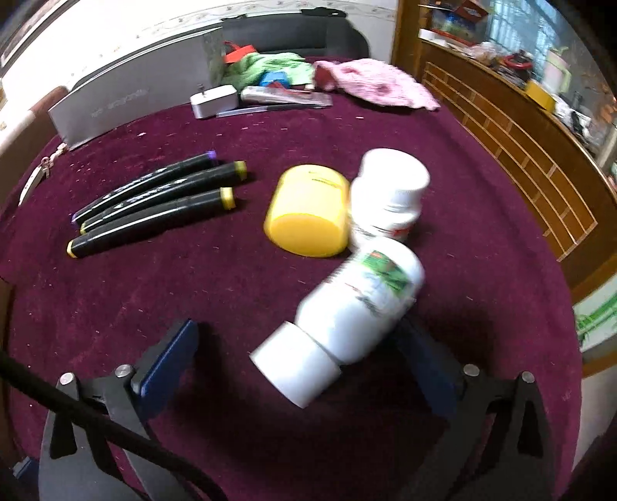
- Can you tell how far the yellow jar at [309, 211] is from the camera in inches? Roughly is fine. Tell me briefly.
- 4 inches from the camera.
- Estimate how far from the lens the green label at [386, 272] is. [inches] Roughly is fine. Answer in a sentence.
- The green label at [386, 272] sits about 4 inches away.
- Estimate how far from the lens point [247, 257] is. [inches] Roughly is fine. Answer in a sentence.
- I'd estimate 5 inches.
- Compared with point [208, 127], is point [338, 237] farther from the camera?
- Nope.
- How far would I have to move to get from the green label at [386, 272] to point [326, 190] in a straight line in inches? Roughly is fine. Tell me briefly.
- Best guess: 2 inches.
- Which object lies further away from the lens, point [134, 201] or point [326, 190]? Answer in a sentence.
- Point [134, 201] is farther.
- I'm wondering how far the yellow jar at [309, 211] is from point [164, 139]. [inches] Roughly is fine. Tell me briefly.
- 8 inches or so.
